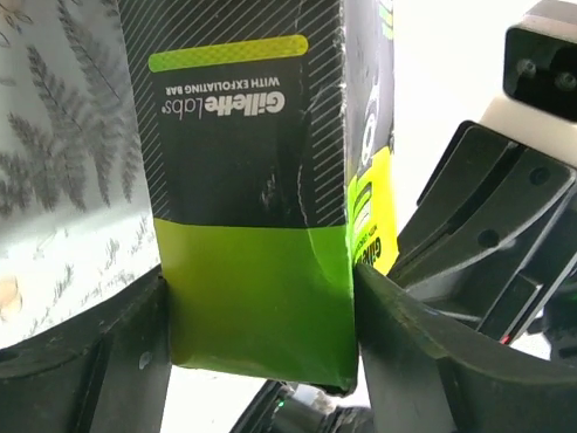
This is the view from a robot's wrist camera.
Question: Estimate the distance that separates the spot at [254, 0] and the spot at [89, 73]. [cm] Just the number.
Answer: 8.2

Question: Range to the spot at [89, 73] in cm? Just the number.
Answer: 15.5

Question: Is the spot at [121, 235] more distant from the camera than 40 cm? Reply YES or NO.
Answer: NO

Question: How far is the spot at [272, 142] from where the picture was taken in cm? Just the number.
Answer: 10.9

Question: The spot at [121, 235] to the spot at [397, 268], how far in cm? Just the number.
Answer: 11.9

Question: What's the depth of the spot at [397, 268] in this frame in cm? Just the number.
Answer: 19.3

